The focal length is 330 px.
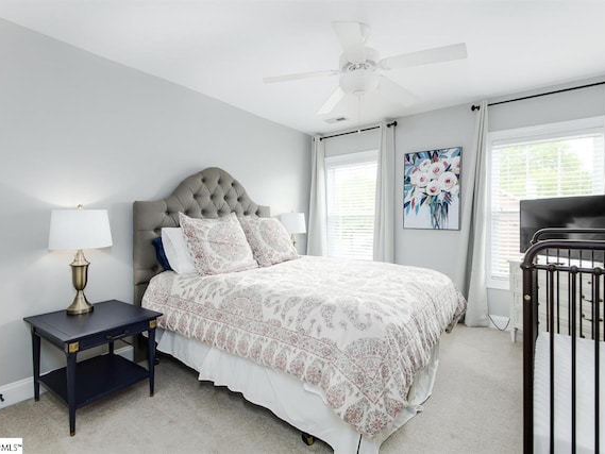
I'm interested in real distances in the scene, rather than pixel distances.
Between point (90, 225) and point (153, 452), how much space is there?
58.2 inches

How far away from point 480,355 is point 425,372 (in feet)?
2.98

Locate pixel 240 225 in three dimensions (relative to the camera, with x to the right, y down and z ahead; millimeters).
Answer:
(-611, -11, 3334)

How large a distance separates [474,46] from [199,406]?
10.9ft

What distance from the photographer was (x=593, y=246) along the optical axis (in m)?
1.07

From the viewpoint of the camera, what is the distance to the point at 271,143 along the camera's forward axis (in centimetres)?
446

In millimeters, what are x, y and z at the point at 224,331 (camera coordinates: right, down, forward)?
(-504, 680, 2183)

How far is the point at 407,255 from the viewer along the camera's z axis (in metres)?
4.31

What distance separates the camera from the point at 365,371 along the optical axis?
5.21 feet

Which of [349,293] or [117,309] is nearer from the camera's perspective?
[349,293]

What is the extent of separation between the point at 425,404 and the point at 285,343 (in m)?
1.13

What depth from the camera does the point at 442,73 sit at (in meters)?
3.04

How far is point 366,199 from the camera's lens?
4.76m

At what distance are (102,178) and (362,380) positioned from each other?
8.35 feet

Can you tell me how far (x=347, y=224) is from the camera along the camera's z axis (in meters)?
4.98

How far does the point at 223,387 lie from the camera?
2.47m

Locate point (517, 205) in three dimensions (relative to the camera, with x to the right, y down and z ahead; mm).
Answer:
(2369, -234, 3570)

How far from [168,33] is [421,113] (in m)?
3.01

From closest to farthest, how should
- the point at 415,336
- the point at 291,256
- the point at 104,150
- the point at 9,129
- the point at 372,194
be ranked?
the point at 415,336
the point at 9,129
the point at 104,150
the point at 291,256
the point at 372,194

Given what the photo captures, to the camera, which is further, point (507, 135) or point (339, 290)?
point (507, 135)

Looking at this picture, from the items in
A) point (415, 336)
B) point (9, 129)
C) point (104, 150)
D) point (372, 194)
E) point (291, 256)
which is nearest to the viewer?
point (415, 336)

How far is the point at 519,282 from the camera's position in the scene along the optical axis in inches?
126
